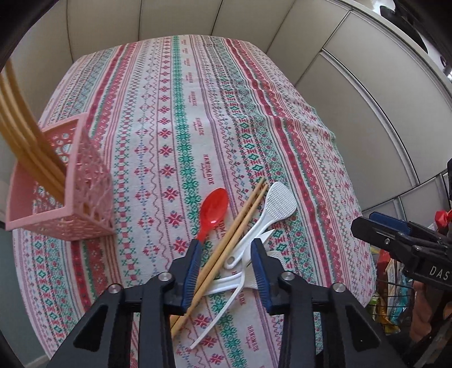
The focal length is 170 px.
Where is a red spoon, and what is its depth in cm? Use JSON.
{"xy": [214, 207], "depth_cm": 19.1}
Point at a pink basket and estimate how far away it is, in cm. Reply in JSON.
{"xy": [85, 216], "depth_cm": 8.7}
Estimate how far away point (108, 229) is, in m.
0.134
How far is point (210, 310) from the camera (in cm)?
15.8
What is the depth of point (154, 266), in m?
0.158
